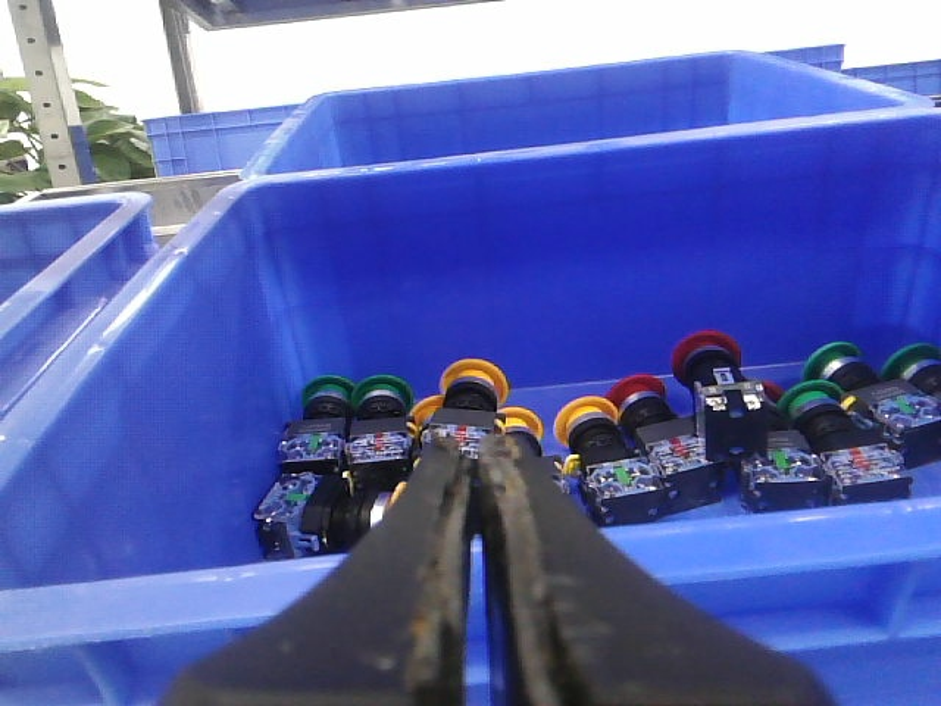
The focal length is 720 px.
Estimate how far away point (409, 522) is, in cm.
8.4
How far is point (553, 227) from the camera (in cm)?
42.6
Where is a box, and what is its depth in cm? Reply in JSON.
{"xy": [730, 88], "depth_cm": 68.9}
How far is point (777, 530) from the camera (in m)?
0.155
